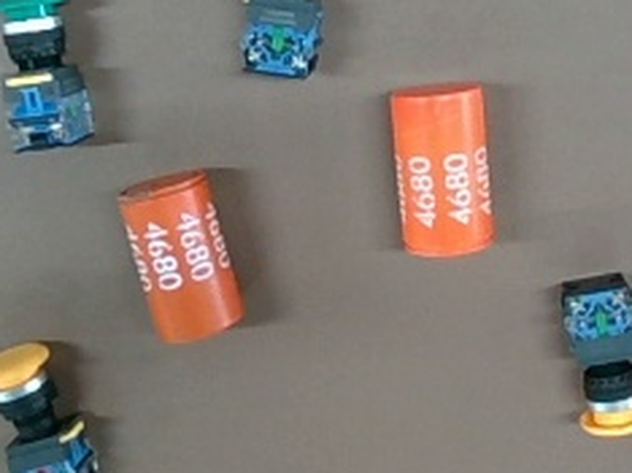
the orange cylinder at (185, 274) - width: 1.7 inches
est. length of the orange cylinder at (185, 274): 3.2 inches
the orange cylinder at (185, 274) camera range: 20.5 inches
